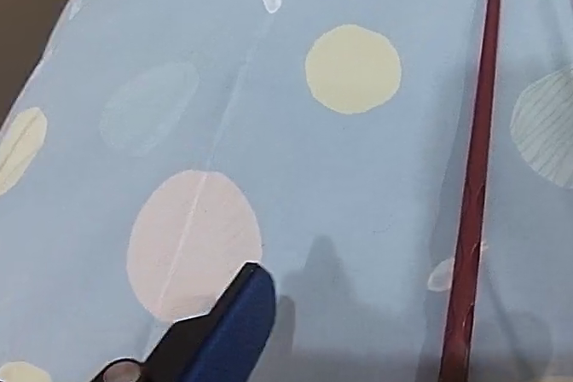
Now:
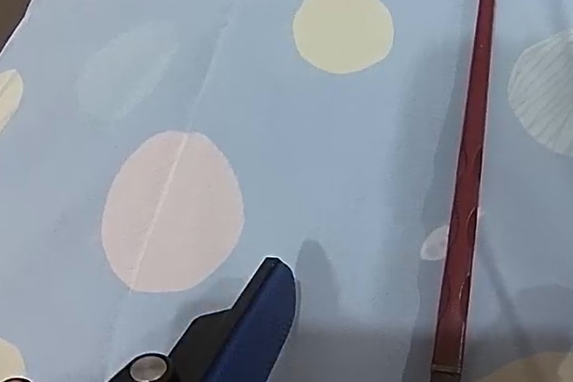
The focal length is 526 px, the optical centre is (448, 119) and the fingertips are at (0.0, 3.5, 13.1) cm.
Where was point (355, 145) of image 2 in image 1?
[365, 182]
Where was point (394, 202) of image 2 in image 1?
[402, 236]
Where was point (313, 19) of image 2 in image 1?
[324, 60]
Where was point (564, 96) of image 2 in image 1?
[565, 131]
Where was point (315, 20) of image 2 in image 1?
[326, 61]
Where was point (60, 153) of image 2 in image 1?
[86, 189]
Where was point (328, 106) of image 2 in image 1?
[340, 145]
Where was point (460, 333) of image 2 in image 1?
[464, 359]
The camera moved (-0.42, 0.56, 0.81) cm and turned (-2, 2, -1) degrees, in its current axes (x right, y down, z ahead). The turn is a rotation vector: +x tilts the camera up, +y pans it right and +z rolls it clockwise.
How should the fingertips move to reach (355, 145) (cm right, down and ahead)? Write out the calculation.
In image 1: (365, 182)
Lens distortion: small
Without the rotation = (365, 182) rotated by (2, -2, 1) degrees = (345, 162)
Disparity in y = 162 − 145 = 17 px
Pixels from centre = 162 − 119 = 43 px
Depth = (focal length × move down − pixels from centre × move ahead) / disparity = (526 × 0.56 − 43 × 0.81) / 17 = (294.56 − 34.83) / 17 = 259.73 / 17 = 15.3 cm
Right of the camera = (x − centre x) × depth / focal length = (355 − 448) × 15.3 / 526 = -2.7 cm
Down from the camera = (y − centre y) × depth / focal length = (145 − 119) × 15.3 / 526 = 0.8 cm
Offset = (right, down, depth) − fingertips = (-2.7, 0.8, 15.3) − (0.0, 3.5, 13.1) = (-2.7, -2.7, 2.2) cm
Between the fingers? no
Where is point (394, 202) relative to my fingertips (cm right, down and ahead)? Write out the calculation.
In image 1: (402, 236)
Lens distortion: too large to triangulate
Depth ≈ 13.9 cm
Right of the camera = (x − centre x) × depth / focal length = (394 − 448) × 13.9 / 526 = -1.4 cm
Down from the camera = (y − centre y) × depth / focal length = (202 − 119) × 13.9 / 526 = 2.2 cm
Offset = (right, down, depth) − fingertips = (-1.4, 2.2, 13.9) − (0.0, 3.5, 13.1) = (-1.4, -1.3, 0.8) cm
Between the fingers? maybe
